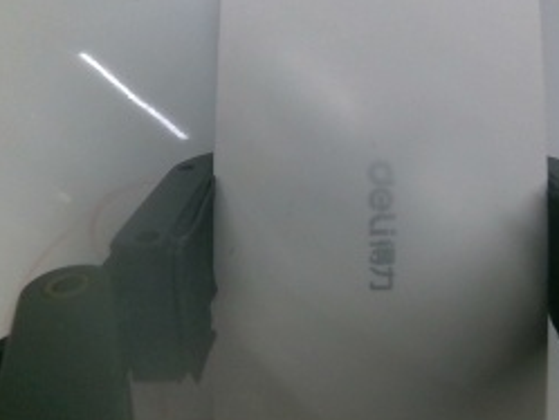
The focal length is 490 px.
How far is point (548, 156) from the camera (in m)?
0.117
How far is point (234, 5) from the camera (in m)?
0.089
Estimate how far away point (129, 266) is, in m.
0.068
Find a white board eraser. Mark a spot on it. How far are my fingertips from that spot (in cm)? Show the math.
Where the fingertips would meet: pixel (365, 194), depth ≈ 11.2 cm
White board eraser: pixel (378, 311), depth ≈ 8.5 cm
Forward = object depth − fingertip depth = 8.5 − 11.2 = -2.7 cm
Right of the fingertips ≈ 0.0 cm
Down from the fingertips ≈ 1.8 cm
Straight-line distance = √(forward² + right² + down²) = √((-2.7)² + 0.0² + 1.8²) = 3.2 cm
